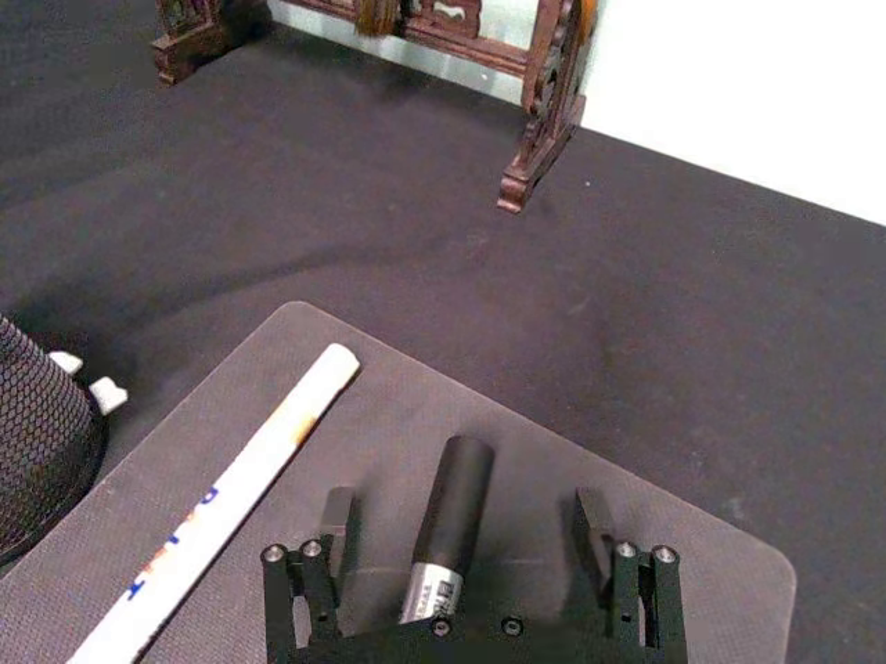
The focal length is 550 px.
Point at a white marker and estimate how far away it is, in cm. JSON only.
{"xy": [128, 628], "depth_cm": 16.2}
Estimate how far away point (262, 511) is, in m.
0.20
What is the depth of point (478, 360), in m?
0.24
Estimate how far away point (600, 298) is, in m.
0.26
